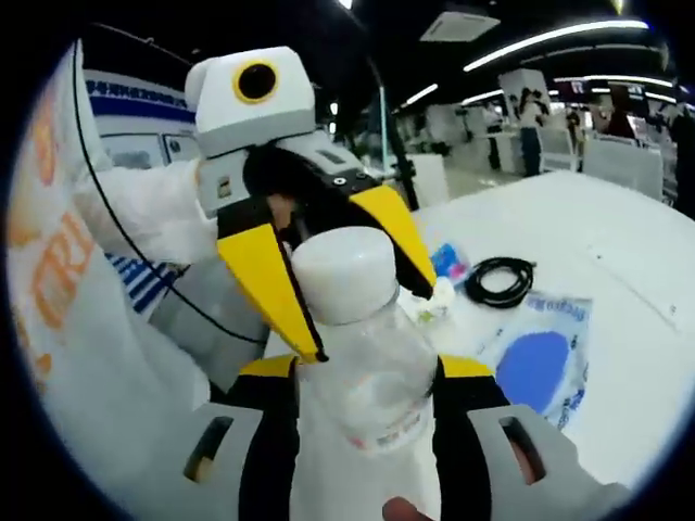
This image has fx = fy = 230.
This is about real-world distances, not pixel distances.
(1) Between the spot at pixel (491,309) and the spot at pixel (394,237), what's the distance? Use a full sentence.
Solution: A straight line from the spot at pixel (491,309) to the spot at pixel (394,237) would be 260 mm long.
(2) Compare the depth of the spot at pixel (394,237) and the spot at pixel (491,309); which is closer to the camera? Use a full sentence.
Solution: Of the spot at pixel (394,237) and the spot at pixel (491,309), nearest the camera position is the spot at pixel (394,237).
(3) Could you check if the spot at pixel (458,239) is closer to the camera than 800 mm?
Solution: yes
